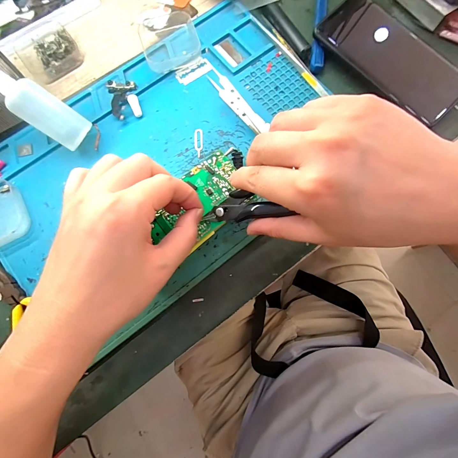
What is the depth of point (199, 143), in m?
0.270
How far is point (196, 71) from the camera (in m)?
0.290
